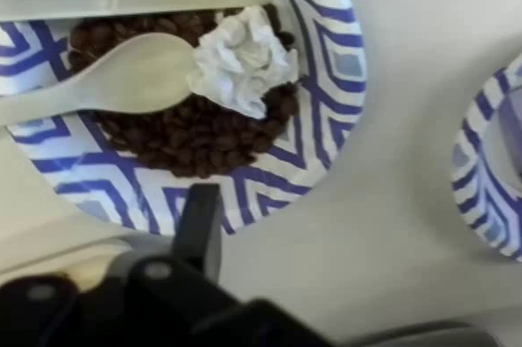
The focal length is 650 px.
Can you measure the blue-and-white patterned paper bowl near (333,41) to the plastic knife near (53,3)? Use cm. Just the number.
10.7

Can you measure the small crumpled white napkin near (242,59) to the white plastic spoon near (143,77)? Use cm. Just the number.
4.5

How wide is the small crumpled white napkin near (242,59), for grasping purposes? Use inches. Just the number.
1.4

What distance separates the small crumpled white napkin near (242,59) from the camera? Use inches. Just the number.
10.5

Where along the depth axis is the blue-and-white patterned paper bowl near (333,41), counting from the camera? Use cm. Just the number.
25.6

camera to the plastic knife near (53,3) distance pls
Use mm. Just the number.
243

